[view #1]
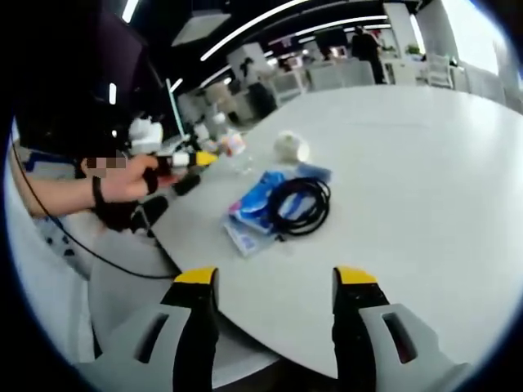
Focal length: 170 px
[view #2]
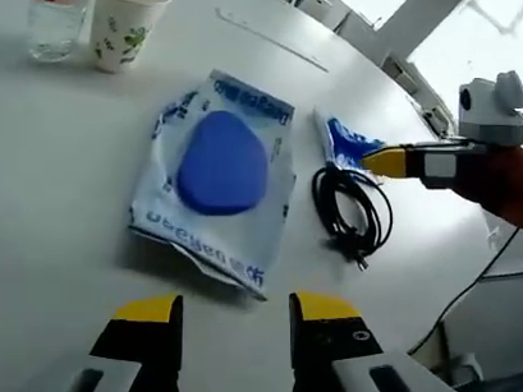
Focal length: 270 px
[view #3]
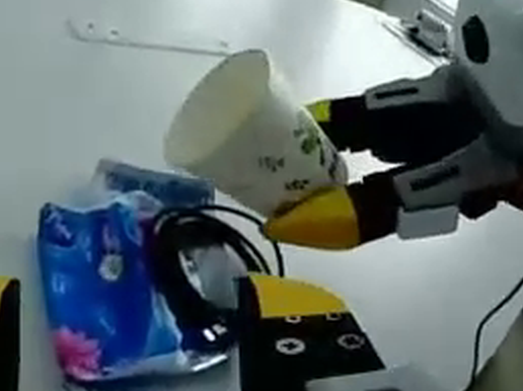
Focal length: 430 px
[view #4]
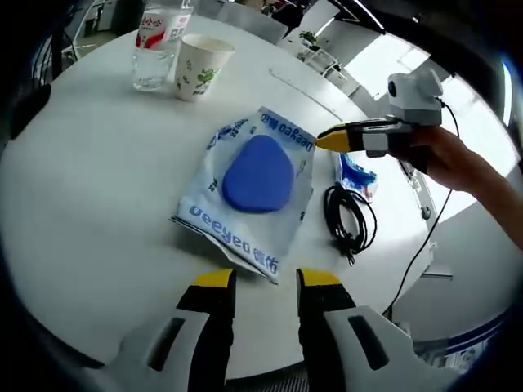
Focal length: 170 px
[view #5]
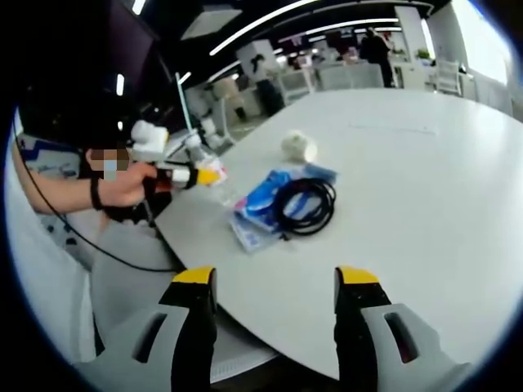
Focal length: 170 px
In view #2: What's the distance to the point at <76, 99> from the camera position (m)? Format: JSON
{"answer_m": 0.166}

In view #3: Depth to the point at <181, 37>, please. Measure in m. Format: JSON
{"answer_m": 0.603}

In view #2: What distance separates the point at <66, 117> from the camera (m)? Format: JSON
{"answer_m": 0.155}

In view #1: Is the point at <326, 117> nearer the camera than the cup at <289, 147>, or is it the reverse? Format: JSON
{"answer": "cup at <289, 147>"}

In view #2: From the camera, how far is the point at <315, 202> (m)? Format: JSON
{"answer_m": 0.270}

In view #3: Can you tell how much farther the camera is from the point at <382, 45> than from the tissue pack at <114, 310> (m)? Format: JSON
{"answer_m": 0.954}

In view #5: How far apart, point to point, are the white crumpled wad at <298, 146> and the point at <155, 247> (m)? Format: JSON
{"answer_m": 0.433}

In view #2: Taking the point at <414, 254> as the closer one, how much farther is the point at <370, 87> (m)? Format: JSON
{"answer_m": 0.405}

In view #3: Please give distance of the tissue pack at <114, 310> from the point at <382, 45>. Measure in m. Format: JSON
{"answer_m": 1.168}

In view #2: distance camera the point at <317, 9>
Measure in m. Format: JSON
{"answer_m": 2.821}

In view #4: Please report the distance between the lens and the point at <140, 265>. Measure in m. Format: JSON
{"answer_m": 0.092}

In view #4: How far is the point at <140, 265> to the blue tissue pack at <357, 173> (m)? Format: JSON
{"answer_m": 0.354}

